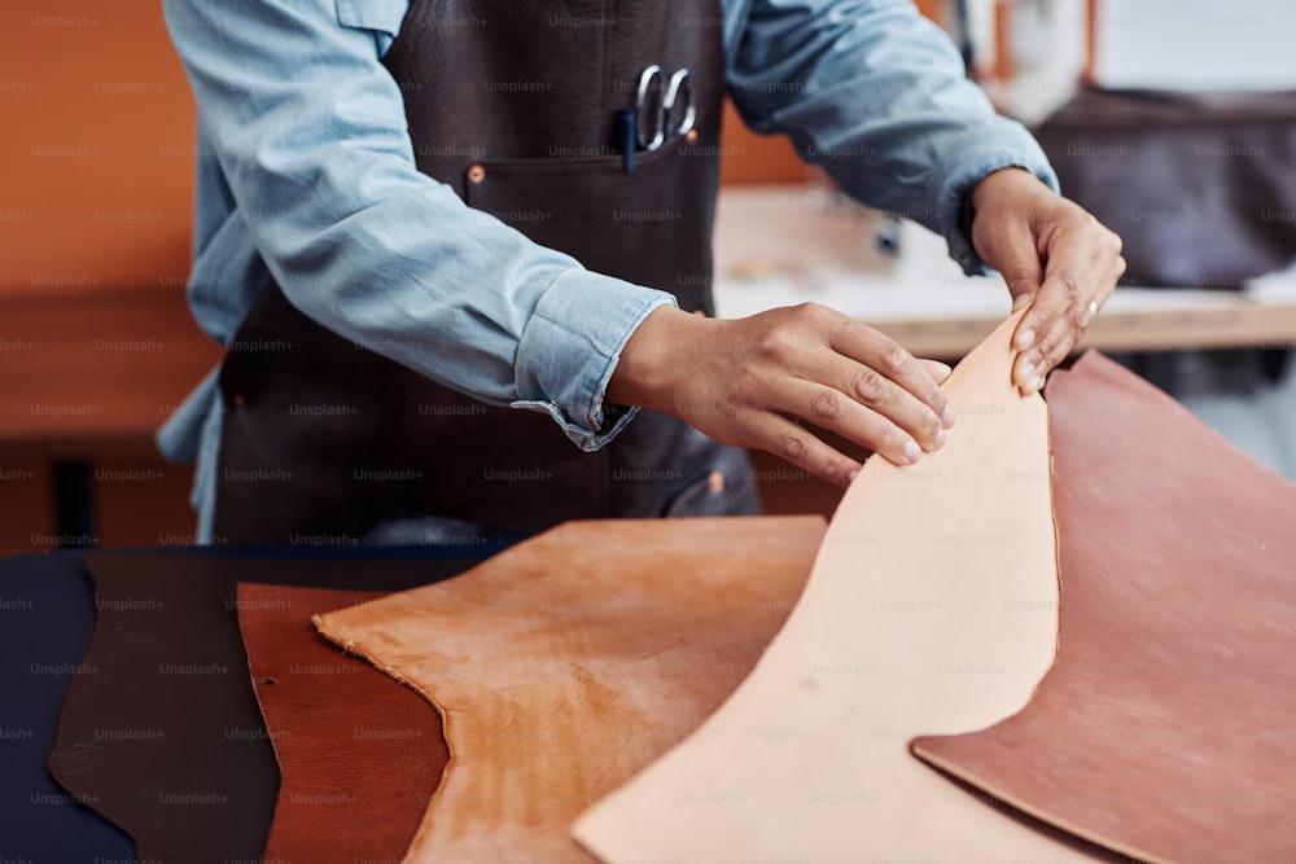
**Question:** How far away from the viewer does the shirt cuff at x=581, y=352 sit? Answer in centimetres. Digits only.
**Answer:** 109.9

